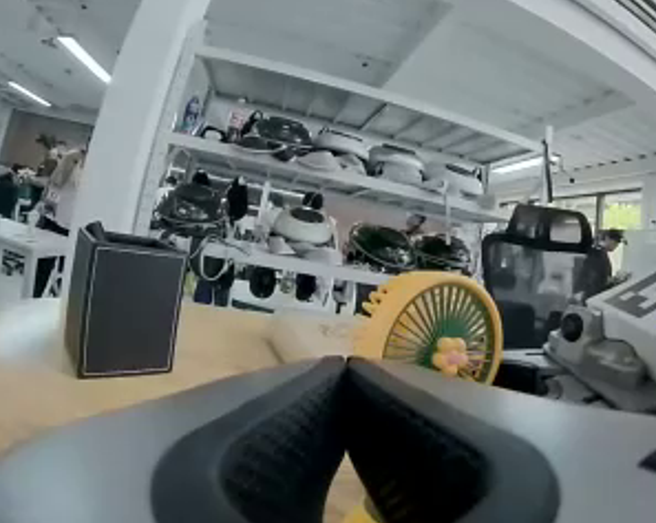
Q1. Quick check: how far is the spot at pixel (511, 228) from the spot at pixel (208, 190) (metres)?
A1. 1.34 m.

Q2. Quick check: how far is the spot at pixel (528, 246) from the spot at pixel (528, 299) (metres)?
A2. 0.22 m.

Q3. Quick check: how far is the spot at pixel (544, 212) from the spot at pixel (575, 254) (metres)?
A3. 0.22 m.

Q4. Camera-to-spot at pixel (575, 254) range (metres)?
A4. 1.18 m.

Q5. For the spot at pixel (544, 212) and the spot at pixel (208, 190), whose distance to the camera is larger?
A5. The spot at pixel (208, 190).

